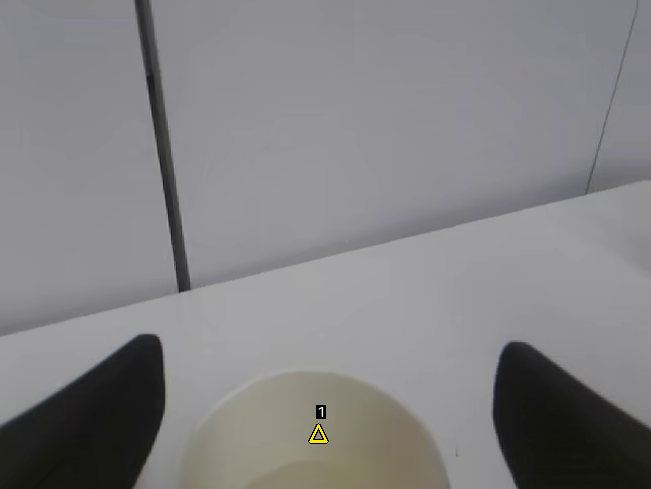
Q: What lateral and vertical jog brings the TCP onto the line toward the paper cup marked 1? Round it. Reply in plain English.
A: To center the paper cup marked 1 on the tool axis, the gripper moves 0 inches left and 2 inches down.
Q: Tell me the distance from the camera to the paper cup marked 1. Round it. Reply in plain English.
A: The paper cup marked 1 has a depth from the camera of 7 inches.
